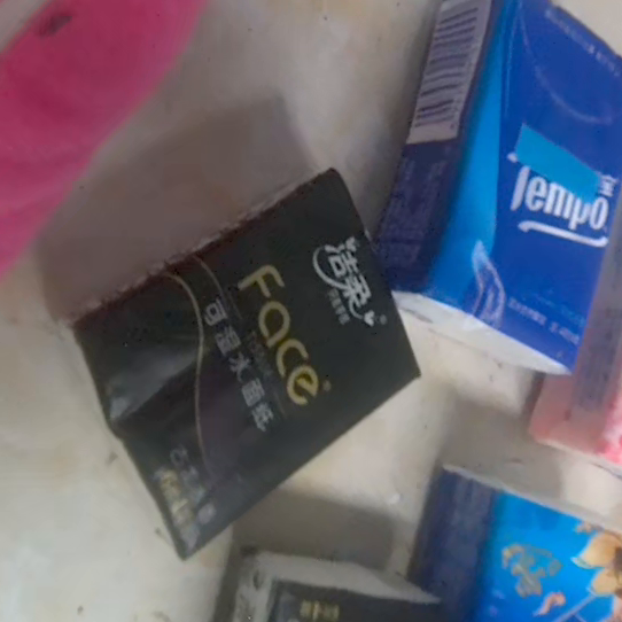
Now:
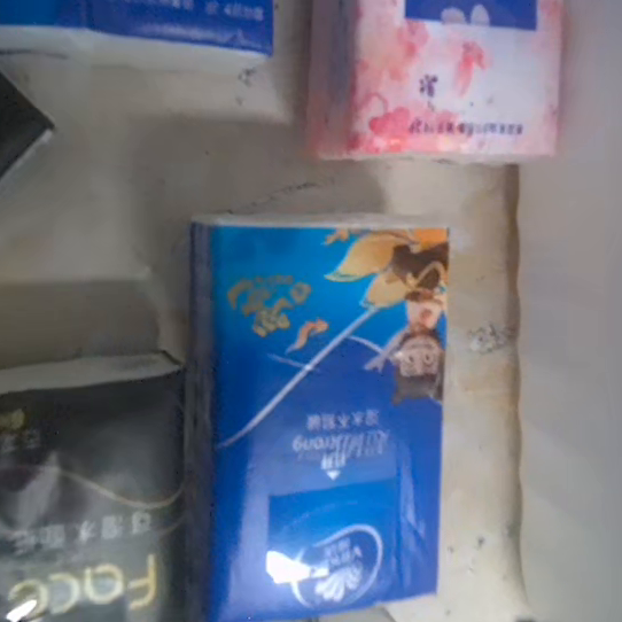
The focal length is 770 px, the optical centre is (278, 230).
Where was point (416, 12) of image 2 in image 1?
out of view
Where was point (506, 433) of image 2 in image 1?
out of view
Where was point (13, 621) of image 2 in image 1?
out of view
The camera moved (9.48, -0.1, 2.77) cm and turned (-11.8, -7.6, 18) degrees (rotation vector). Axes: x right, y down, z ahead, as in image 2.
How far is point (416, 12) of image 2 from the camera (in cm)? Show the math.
Match in image 1: out of view, so can't triangulate
Depth by eye ≈ 15.1 cm
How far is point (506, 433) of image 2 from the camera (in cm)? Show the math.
Match in image 1: out of view, so can't triangulate
Depth by eye ≈ 20.1 cm
